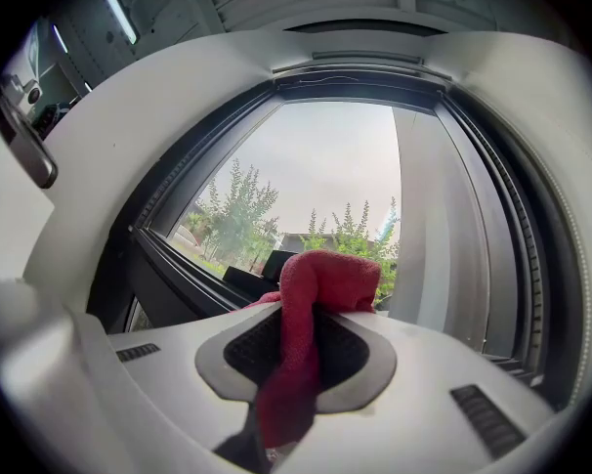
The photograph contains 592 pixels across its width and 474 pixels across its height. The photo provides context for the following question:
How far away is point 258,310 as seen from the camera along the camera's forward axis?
8.6 centimetres

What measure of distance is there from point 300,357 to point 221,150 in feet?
1.650

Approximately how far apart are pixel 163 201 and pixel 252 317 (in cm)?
37.0

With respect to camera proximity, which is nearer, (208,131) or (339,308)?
(339,308)

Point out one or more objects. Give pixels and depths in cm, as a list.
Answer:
- cloth (313, 298): 9.7 cm

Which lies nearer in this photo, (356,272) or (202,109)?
(356,272)

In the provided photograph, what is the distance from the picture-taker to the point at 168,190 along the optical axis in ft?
0.905

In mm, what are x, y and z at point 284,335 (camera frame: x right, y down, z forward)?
(-8, 66, 88)

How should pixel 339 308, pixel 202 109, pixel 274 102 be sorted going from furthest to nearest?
pixel 274 102
pixel 202 109
pixel 339 308

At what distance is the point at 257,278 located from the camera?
0.542ft

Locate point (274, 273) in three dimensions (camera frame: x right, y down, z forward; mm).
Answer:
(-24, 42, 169)

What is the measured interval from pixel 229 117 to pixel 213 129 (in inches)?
2.88

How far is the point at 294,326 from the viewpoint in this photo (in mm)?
88

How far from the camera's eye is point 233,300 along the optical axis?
0.434 feet

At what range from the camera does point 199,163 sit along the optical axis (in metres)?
0.330

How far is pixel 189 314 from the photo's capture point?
127 mm

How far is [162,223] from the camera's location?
284 mm

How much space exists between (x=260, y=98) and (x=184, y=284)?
2.120ft
